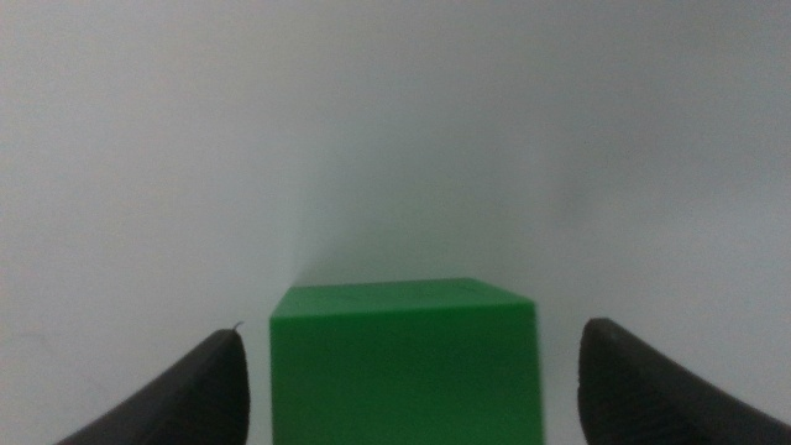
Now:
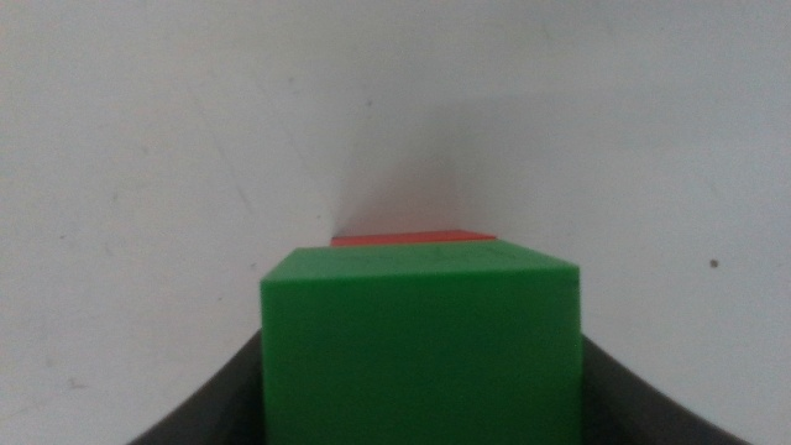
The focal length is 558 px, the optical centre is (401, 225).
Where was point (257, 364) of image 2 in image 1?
on the gripper
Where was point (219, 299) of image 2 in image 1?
out of view
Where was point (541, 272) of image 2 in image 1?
on the gripper
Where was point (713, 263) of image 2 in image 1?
out of view
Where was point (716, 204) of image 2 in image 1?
out of view
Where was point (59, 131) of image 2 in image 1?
out of view
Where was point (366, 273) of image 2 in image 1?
on the gripper
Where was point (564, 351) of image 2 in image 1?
on the gripper
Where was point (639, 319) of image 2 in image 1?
out of view
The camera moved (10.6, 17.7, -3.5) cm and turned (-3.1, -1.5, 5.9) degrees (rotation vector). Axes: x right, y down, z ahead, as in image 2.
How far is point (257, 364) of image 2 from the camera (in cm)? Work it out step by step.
In image 1: it moves with the camera, so can't triangulate
Depth ≈ 9.7 cm
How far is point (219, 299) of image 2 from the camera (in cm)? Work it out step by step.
In image 1: out of view, so can't triangulate
Depth ≈ 20.4 cm
